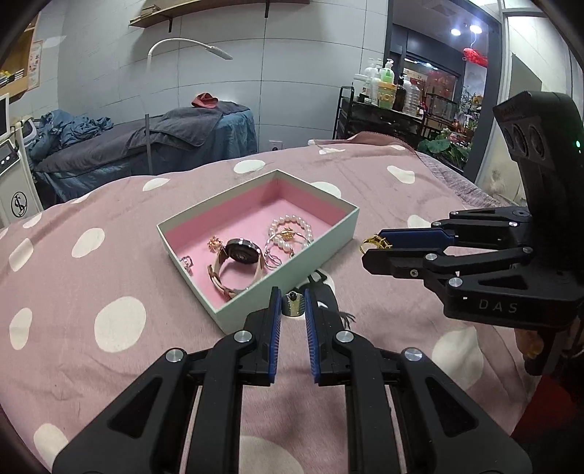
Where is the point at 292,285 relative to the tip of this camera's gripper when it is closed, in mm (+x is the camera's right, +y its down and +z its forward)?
(2, 16, 94)

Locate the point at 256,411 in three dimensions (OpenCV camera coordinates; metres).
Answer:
(-0.026, 0.132, 0.128)

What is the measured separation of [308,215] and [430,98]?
16.483 feet

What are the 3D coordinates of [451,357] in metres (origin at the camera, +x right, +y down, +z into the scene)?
(0.148, 0.113, 0.145)

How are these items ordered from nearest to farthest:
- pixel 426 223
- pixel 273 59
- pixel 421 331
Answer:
pixel 421 331 < pixel 426 223 < pixel 273 59

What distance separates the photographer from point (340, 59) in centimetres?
101.4

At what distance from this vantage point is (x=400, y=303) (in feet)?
0.68

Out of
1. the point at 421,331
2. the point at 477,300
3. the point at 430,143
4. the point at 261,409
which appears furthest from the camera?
the point at 430,143

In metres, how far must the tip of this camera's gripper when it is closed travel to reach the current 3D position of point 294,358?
0.08

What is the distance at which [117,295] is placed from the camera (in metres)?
0.19

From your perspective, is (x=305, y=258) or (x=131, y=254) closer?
(x=305, y=258)

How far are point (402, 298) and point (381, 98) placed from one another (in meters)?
0.90

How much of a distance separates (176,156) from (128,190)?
0.45 metres

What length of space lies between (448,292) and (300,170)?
384 millimetres

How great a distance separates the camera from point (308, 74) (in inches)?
43.19

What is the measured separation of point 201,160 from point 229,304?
805mm

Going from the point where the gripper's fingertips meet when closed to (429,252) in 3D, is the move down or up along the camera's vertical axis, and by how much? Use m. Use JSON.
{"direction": "up", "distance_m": 0.025}

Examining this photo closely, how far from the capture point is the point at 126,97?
1144mm

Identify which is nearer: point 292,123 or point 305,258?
point 305,258

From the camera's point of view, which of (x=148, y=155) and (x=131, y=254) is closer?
(x=131, y=254)

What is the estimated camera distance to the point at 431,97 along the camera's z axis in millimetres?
3319

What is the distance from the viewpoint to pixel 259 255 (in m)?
0.23

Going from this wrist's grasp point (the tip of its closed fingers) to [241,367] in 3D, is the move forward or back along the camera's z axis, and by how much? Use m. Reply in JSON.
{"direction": "back", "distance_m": 0.062}

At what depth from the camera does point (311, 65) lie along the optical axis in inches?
41.69

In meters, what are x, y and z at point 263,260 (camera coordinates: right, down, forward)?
(-0.030, 0.026, 0.237)

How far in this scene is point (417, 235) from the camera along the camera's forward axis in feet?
0.46

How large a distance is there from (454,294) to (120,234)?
0.39 metres
